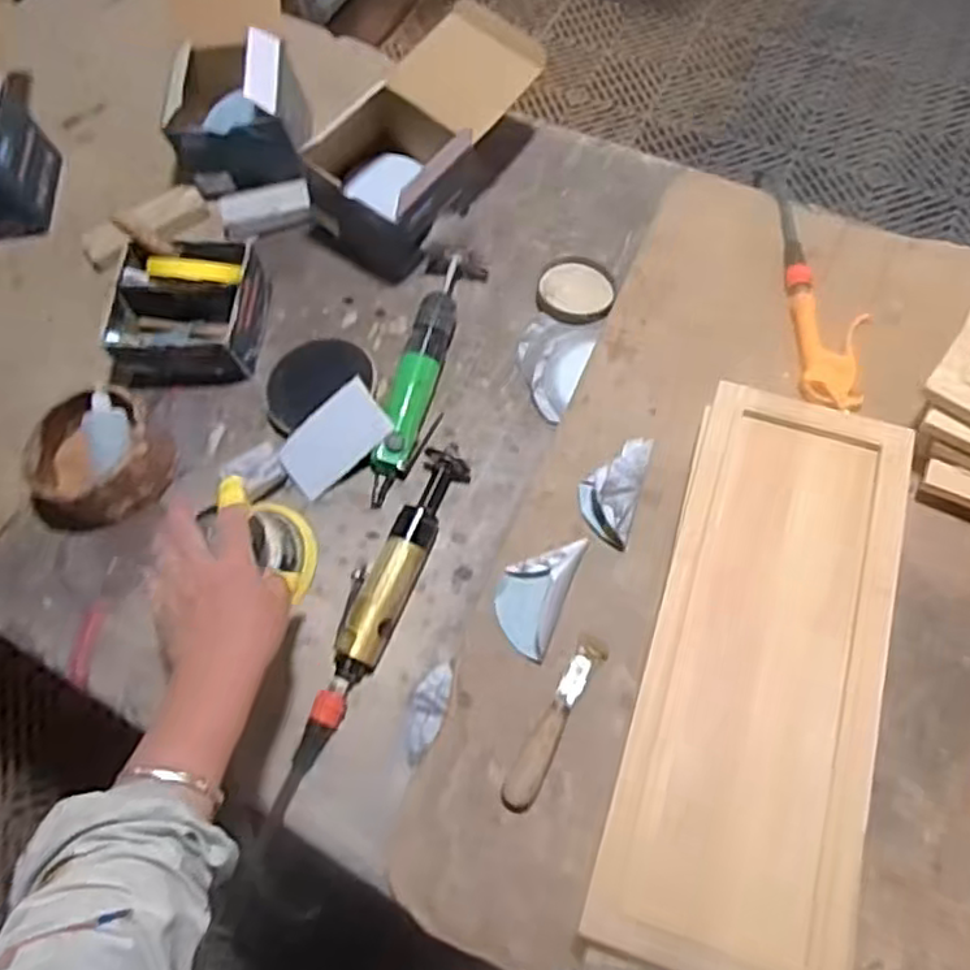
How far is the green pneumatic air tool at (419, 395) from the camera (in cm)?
83.5
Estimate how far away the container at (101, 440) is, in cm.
80.1
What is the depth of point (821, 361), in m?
0.818
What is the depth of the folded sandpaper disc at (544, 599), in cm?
71.8
